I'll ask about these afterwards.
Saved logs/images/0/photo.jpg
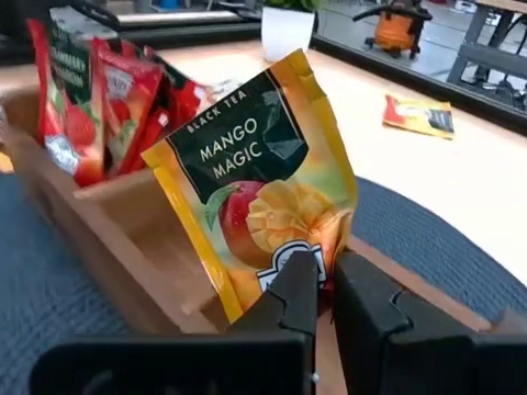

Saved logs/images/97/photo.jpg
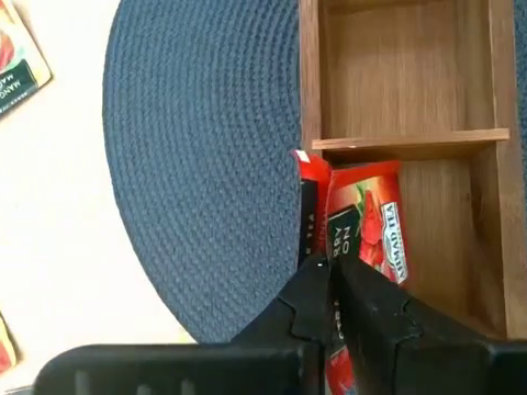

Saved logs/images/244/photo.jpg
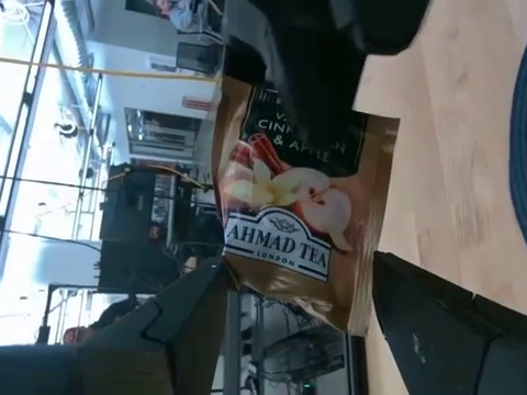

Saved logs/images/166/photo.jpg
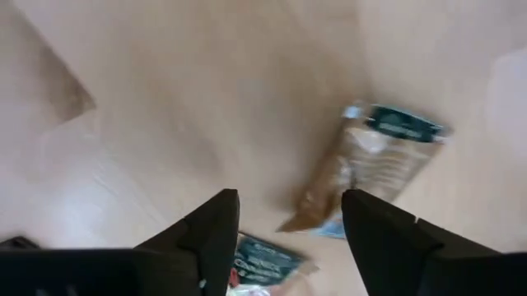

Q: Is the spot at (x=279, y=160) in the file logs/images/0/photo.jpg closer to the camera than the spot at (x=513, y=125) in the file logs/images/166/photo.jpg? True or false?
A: true
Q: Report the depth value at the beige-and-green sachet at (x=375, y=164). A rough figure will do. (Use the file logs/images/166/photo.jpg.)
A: ~13 cm
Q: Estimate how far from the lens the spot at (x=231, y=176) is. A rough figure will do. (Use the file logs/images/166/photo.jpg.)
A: ~13 cm
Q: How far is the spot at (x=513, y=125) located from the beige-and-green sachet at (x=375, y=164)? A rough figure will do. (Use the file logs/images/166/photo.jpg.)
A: ~8 cm
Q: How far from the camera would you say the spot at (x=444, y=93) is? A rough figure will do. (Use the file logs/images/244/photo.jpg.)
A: ~35 cm
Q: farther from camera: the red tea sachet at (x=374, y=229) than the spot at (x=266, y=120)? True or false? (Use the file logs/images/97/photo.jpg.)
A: false
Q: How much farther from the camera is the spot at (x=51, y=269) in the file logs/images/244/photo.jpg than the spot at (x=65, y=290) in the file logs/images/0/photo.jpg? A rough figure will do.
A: 308 cm
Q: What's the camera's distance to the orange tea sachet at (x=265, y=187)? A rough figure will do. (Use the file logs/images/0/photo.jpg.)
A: ~11 cm
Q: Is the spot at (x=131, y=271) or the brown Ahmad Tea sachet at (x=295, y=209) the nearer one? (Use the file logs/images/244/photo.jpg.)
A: the brown Ahmad Tea sachet at (x=295, y=209)
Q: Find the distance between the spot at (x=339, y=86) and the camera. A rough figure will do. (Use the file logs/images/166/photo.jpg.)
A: ~11 cm
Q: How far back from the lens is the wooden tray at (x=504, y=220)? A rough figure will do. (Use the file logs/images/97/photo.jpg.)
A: ~12 cm
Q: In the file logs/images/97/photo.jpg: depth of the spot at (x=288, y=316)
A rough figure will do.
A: ~7 cm
